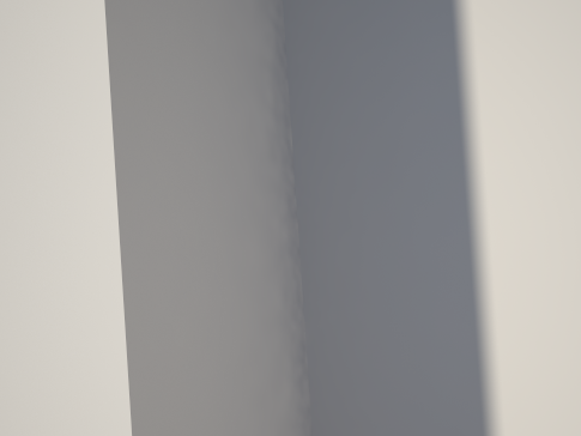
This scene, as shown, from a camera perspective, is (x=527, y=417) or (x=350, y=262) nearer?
(x=527, y=417)

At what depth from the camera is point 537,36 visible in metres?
0.70

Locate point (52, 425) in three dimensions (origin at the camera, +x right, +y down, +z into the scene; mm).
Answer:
(-137, 119, 603)

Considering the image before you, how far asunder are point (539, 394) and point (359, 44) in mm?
276

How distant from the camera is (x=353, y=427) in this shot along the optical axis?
0.74m

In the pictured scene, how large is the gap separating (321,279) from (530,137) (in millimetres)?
178

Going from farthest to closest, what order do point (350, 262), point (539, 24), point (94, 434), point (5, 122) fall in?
1. point (350, 262)
2. point (539, 24)
3. point (5, 122)
4. point (94, 434)

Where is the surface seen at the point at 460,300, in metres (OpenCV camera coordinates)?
(0.11, 0.06, 0.71)

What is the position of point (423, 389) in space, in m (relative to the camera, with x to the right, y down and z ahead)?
(0.09, 0.12, 0.72)

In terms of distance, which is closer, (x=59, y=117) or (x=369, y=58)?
(x=59, y=117)

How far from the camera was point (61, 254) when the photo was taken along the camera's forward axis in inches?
24.1

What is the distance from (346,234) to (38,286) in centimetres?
23

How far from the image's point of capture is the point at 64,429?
0.60 meters

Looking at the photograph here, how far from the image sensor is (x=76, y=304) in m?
0.60

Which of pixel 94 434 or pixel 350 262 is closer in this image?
pixel 94 434

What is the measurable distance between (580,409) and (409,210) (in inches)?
7.0

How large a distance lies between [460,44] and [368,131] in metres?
0.09

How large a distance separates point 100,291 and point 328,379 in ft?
0.72

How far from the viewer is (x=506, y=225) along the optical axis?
0.70m

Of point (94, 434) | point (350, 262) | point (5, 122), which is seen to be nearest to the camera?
point (94, 434)

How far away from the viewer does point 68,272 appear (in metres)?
0.61

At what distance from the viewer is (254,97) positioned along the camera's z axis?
75 cm

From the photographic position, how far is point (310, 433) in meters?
0.75
